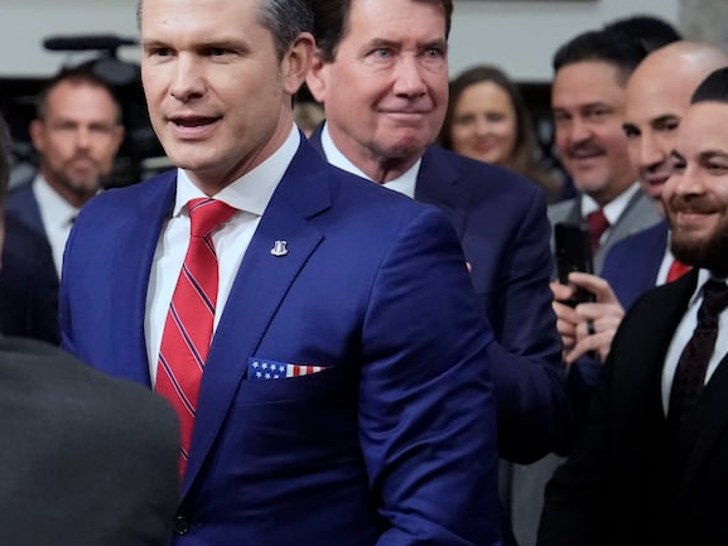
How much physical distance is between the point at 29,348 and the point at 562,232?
2.19 meters

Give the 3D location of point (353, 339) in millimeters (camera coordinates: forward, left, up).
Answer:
(2768, 13, -84)

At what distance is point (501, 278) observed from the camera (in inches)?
144

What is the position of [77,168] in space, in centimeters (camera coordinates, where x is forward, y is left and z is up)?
(593, 78, 28)

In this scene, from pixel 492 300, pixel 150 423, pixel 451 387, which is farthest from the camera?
pixel 492 300

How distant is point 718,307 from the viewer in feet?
12.2

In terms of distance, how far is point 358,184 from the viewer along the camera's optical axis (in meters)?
2.93

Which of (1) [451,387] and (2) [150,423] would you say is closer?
(2) [150,423]

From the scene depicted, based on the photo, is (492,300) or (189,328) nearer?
(189,328)

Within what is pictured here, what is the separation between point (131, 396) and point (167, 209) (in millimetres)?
999

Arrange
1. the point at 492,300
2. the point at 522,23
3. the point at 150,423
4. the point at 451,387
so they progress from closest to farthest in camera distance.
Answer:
the point at 150,423, the point at 451,387, the point at 492,300, the point at 522,23

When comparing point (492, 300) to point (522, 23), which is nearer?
point (492, 300)

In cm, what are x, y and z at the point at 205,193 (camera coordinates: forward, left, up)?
(293, 21, 11)

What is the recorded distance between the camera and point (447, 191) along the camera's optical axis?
3.73 meters

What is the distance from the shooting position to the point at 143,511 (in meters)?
2.00

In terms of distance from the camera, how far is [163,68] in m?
2.91

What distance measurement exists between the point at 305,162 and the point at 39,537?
113cm

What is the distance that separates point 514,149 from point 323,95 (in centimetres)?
216

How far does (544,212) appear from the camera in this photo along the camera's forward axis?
374 cm

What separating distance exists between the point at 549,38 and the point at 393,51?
3.12 metres

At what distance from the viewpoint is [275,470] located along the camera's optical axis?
9.03 ft

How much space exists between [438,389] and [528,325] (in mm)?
876

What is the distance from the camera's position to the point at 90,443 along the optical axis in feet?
6.37
